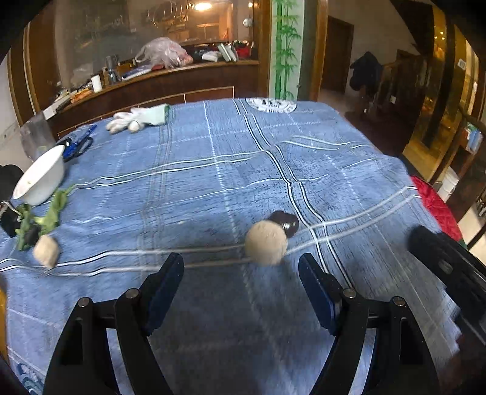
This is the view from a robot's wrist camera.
Q: Camera distance of the rough tan round fruit @ (265, 242)? In inches, please.
A: roughly 5.3 inches
Q: Looking at the picture, what's the actual width of the rough tan round fruit @ (265, 242)? In inches, please.
A: roughly 1.3 inches
